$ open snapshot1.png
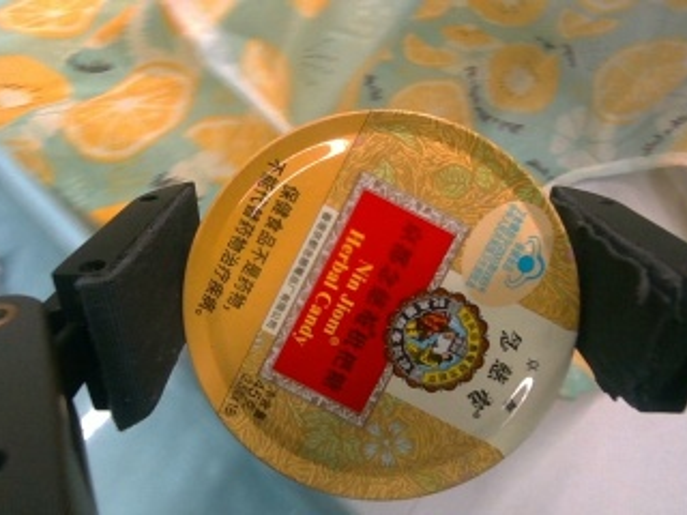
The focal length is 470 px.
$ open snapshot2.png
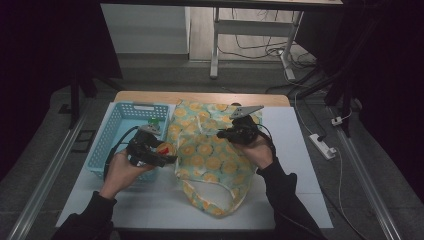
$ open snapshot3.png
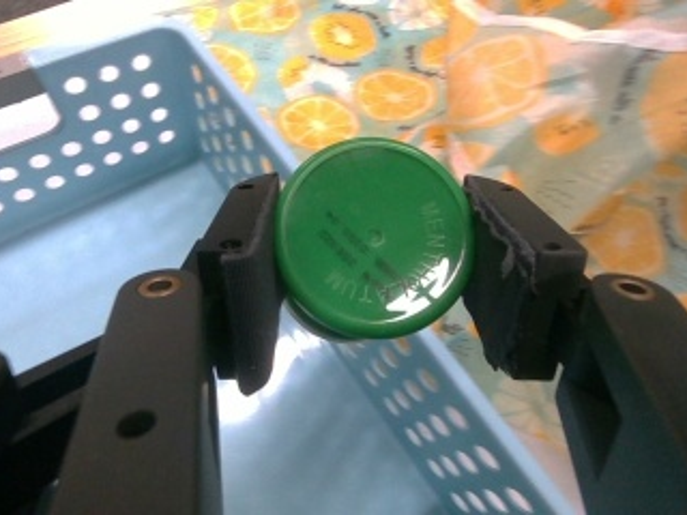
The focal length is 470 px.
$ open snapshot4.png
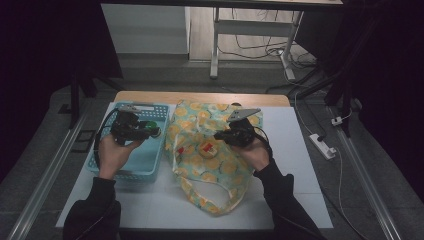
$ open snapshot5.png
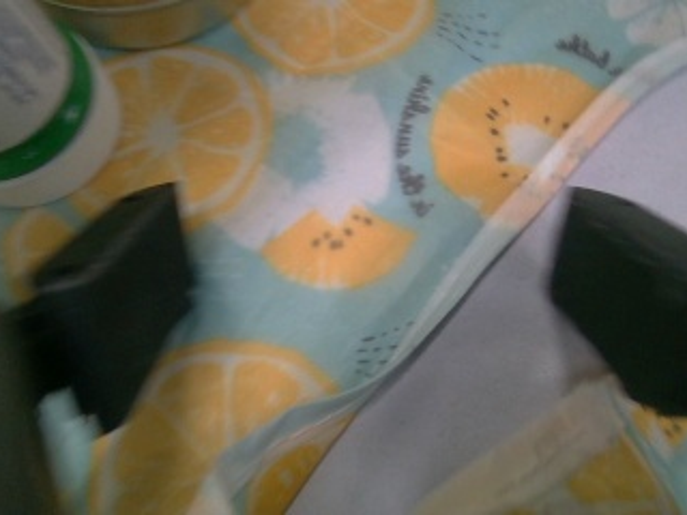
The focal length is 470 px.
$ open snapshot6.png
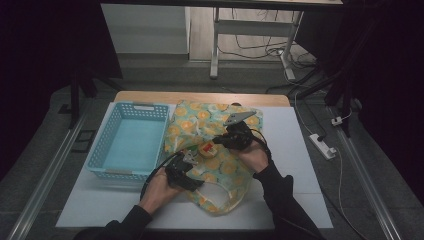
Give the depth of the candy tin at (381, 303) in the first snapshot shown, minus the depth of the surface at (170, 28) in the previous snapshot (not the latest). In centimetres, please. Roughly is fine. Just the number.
-3

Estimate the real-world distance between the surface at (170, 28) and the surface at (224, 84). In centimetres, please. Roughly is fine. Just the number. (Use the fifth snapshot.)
2

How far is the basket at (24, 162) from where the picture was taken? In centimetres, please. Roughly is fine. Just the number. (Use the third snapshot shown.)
21

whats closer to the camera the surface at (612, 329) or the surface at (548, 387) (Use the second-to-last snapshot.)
surface at (612, 329)

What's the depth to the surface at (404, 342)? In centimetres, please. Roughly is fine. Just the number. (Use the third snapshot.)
16

